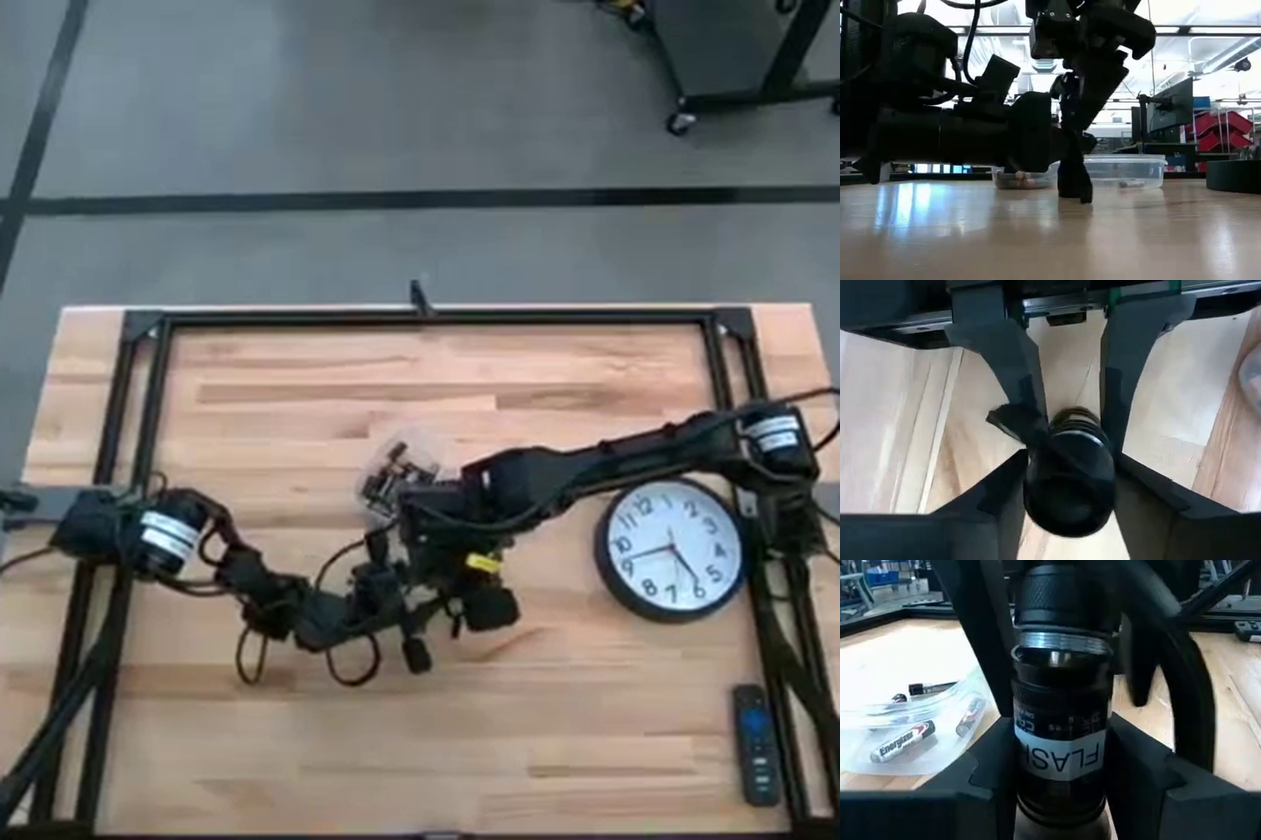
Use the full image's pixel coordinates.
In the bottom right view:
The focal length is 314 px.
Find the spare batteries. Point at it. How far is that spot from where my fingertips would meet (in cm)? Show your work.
Where the fingertips would meet: at (1059, 725), depth ~ 11.0 cm
Spare batteries: at (906, 739), depth ~ 19.4 cm
Ahead = object depth - fingertip depth = 19.4 - 11.0 = 8.4 cm
Right of the fingertips ~ -8.7 cm
Down from the fingertips ~ 2.4 cm
Total distance = sqrt(ahead**2 + right**2 + down**2) = sqrt(8.4**2 + (-8.7)**2 + 2.4**2) = 12.3 cm
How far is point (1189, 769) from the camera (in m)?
0.066
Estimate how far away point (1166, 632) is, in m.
0.066
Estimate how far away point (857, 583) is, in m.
2.737
